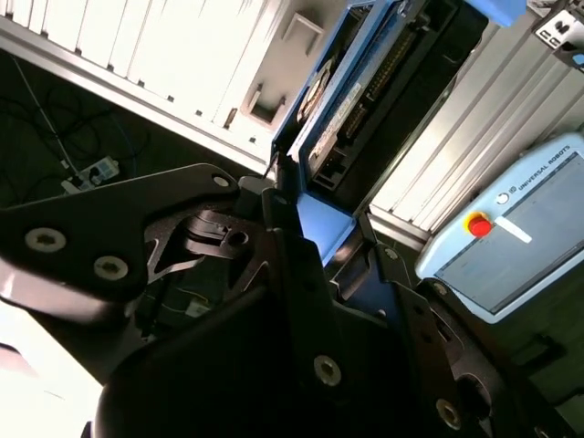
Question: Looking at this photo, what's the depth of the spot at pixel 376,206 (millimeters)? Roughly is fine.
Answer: 560 millimeters

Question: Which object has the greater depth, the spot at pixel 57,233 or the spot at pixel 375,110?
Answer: The spot at pixel 375,110

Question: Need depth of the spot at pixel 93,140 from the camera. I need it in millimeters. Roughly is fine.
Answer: 1323 millimeters

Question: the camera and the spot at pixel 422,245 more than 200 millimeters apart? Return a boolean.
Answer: True

